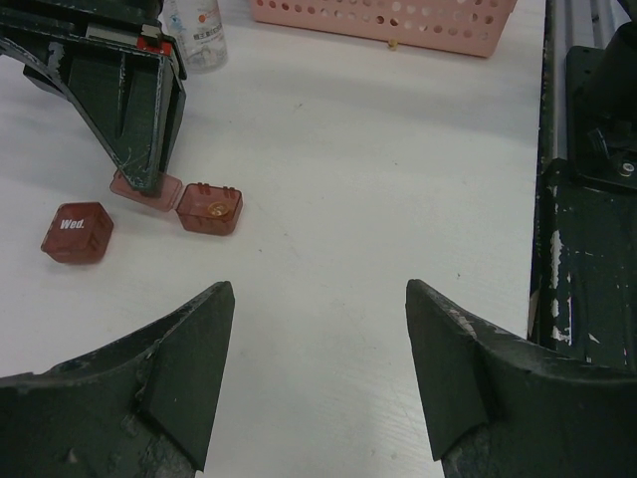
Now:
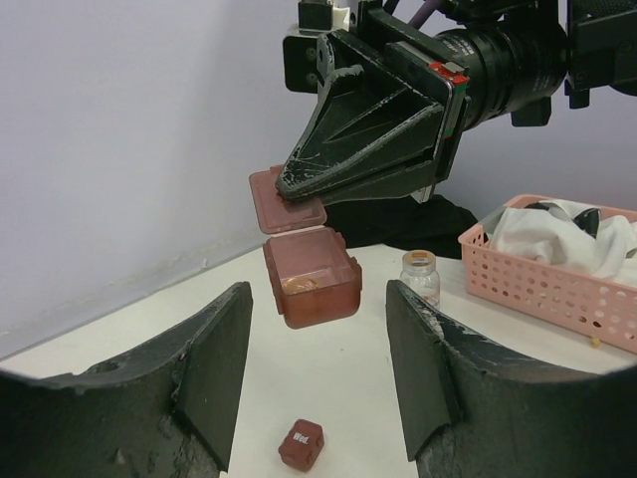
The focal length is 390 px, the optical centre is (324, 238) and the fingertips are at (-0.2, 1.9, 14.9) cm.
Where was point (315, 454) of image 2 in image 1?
[101, 236]
